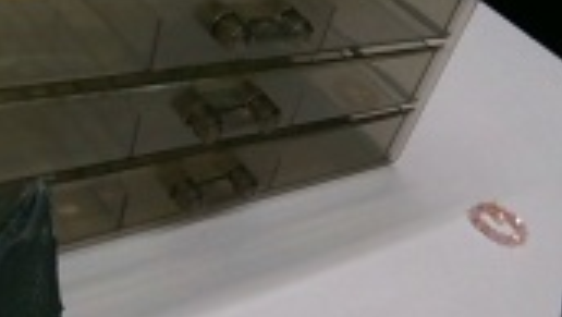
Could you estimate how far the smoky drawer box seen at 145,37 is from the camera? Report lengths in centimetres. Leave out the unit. 21.2
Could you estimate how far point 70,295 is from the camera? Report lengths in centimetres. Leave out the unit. 23.5
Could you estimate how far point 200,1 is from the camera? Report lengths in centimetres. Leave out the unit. 21.7
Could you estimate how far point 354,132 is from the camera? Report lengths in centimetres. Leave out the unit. 31.4
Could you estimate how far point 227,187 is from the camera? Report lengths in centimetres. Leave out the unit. 28.3
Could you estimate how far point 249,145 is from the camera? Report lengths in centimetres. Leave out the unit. 27.5
